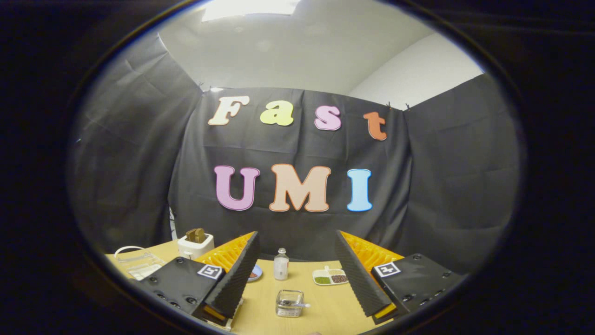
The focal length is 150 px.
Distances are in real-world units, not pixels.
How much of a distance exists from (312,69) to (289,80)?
503 mm

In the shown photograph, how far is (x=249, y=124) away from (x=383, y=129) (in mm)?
1077

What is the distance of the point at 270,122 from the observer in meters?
1.045

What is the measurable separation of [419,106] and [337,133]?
0.916 m

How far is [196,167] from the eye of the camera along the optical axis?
912mm

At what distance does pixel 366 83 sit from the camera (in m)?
2.064

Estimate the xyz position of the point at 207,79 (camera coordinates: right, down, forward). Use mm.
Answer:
(-1716, -1985, 1853)

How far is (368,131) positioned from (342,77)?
198.4 cm

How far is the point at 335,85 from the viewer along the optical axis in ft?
7.979

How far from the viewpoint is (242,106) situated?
3.558 ft

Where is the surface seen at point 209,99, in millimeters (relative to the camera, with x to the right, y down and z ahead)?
(-863, -811, 1095)

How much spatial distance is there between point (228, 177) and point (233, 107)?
692mm

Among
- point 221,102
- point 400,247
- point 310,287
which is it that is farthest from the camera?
point 221,102

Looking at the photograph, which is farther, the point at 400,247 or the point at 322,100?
the point at 322,100

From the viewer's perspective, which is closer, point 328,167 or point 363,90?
point 328,167

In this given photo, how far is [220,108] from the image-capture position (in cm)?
106.9

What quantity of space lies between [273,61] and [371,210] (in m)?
2.648

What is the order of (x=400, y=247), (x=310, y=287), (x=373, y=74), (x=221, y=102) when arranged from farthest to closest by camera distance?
(x=373, y=74), (x=221, y=102), (x=400, y=247), (x=310, y=287)

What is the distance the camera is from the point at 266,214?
85.9 cm

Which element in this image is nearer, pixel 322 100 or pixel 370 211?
pixel 370 211

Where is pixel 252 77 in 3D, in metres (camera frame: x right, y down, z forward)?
(-0.856, -1.963, 2.079)

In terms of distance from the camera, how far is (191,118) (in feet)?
3.351

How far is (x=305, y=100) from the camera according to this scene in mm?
1132
